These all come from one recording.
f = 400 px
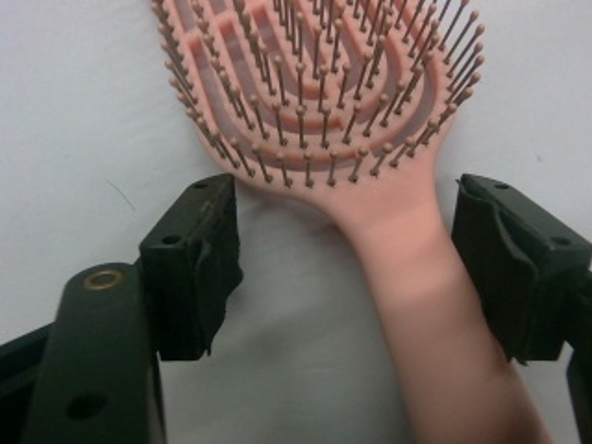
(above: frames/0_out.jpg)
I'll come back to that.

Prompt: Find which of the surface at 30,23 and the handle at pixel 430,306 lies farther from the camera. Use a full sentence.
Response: Between the handle at pixel 430,306 and the surface at 30,23, the one that lies farther from the camera is the surface at 30,23.

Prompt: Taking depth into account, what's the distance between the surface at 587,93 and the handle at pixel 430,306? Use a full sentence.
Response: Going straight from the surface at 587,93 to the handle at pixel 430,306 covers 8.5 centimeters.

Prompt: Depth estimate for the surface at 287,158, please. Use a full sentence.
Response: The surface at 287,158 has a depth from the camera of 9.9 centimeters.

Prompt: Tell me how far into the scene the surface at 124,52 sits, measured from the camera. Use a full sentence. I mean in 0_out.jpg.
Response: In camera coordinates, the surface at 124,52 has a depth of 12.2 centimeters.

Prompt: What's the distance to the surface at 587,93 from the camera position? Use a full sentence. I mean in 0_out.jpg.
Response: Looking through the camera, the surface at 587,93 is about 11.1 centimeters away.

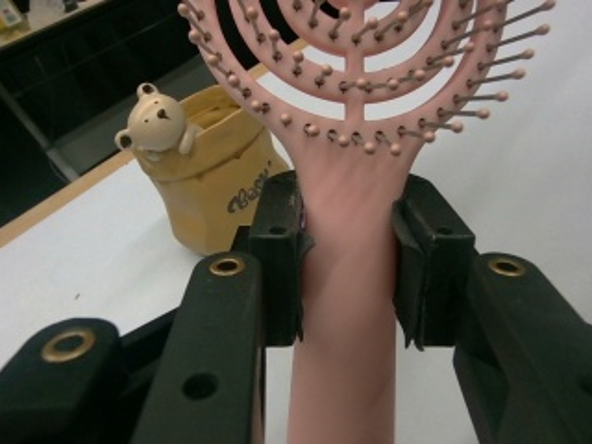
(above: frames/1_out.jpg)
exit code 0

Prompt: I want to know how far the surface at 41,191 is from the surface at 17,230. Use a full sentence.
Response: The straight-line distance between the surface at 41,191 and the surface at 17,230 is 124.8 centimeters.

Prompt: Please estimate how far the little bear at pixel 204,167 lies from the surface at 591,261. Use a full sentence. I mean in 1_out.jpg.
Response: Between the little bear at pixel 204,167 and the surface at 591,261, the distance is 19.0 centimeters.

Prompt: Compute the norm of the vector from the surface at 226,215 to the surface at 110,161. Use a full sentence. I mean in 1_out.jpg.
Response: The segment joining the surface at 226,215 and the surface at 110,161 has a length of 31.9 centimeters.

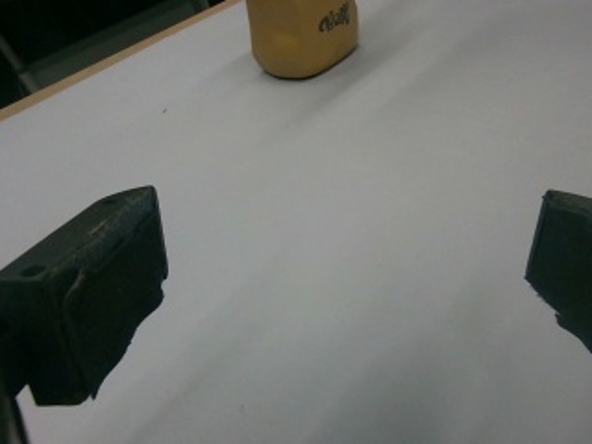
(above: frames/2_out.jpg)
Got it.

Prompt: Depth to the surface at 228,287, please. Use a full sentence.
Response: The camera is separated from the surface at 228,287 by 17.4 centimeters.

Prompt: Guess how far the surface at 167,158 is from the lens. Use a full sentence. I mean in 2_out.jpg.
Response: The estimated depth of the surface at 167,158 from the camera is 26.1 centimeters.

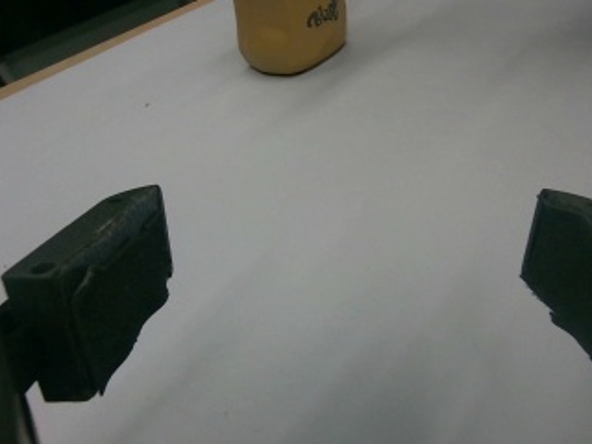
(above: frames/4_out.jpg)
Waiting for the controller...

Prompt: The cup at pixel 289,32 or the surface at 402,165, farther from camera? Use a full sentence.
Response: Of the pair the cup at pixel 289,32 and the surface at 402,165, the one farther out is the cup at pixel 289,32.

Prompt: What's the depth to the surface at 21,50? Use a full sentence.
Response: The surface at 21,50 appears at a camera distance of 140.9 centimeters.

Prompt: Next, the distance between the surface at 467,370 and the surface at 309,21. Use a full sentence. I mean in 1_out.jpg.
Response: Measured point to point, the surface at 467,370 and the surface at 309,21 are 8.1 centimeters apart.

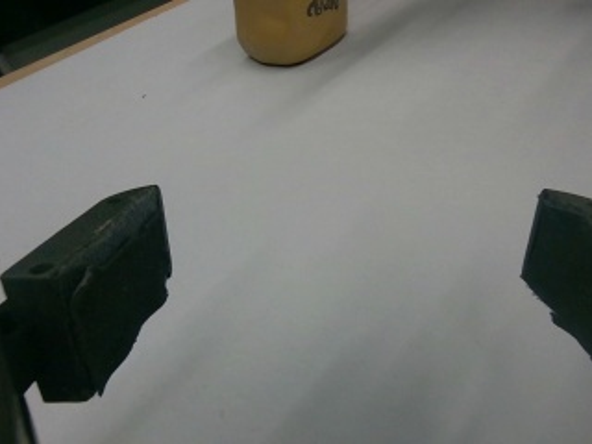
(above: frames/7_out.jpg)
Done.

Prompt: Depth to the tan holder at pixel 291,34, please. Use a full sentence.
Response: Seen from the camera, the tan holder at pixel 291,34 lies at a depth of 26.6 centimeters.

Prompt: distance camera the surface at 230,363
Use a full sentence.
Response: Judging by eye, the surface at 230,363 is 13.9 centimeters from the camera.

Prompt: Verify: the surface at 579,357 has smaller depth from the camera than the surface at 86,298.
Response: No.

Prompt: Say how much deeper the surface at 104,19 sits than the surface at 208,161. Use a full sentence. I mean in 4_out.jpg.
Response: From the viewpoint, the surface at 104,19 is farther than the surface at 208,161 by approximately 133.6 centimeters.

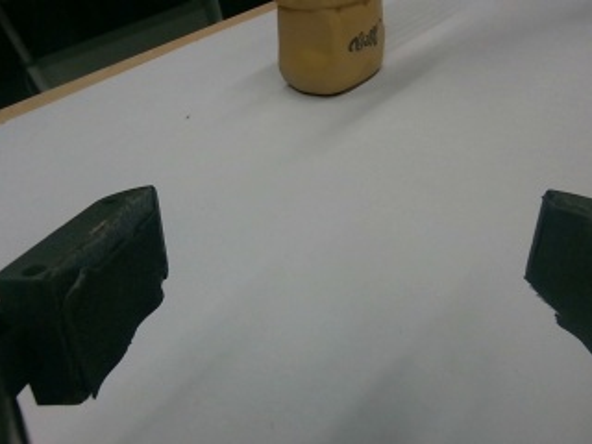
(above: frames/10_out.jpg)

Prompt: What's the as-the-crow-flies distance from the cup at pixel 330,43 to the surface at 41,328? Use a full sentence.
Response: distance from the cup at pixel 330,43 to the surface at 41,328 is roughly 25.7 centimeters

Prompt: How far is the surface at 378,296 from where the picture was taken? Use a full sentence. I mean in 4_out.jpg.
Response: The surface at 378,296 sits 15.0 centimeters from the camera.

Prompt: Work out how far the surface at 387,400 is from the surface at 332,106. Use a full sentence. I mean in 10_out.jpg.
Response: The actual distance between the surface at 387,400 and the surface at 332,106 is close to 21.3 centimeters.

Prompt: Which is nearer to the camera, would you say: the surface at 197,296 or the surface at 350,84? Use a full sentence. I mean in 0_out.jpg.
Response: Looking at the surface at 197,296 and the surface at 350,84, the camera sits closer to the surface at 197,296.

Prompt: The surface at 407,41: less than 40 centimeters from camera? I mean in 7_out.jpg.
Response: Yes.

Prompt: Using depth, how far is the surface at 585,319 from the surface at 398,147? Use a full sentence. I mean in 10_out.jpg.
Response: The actual distance between the surface at 585,319 and the surface at 398,147 is close to 17.6 centimeters.

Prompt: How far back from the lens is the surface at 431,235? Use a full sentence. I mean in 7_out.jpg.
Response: Judging by eye, the surface at 431,235 is 16.0 centimeters from the camera.

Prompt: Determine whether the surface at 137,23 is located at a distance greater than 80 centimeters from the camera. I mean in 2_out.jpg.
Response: Yes.

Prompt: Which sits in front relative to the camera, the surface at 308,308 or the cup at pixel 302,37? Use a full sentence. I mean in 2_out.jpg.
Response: When the surface at 308,308 and the cup at pixel 302,37 are compared by distance to the camera, the closer is the surface at 308,308.

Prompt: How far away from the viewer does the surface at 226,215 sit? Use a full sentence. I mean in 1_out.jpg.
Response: Seen from the camera, the surface at 226,215 lies at a depth of 23.1 centimeters.

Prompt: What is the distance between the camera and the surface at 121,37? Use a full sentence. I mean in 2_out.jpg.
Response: From the lens, the surface at 121,37 is about 160.3 centimeters away.

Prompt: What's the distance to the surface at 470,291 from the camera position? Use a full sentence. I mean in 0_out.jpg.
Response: The z-distance from the camera to the surface at 470,291 is 8.2 centimeters.

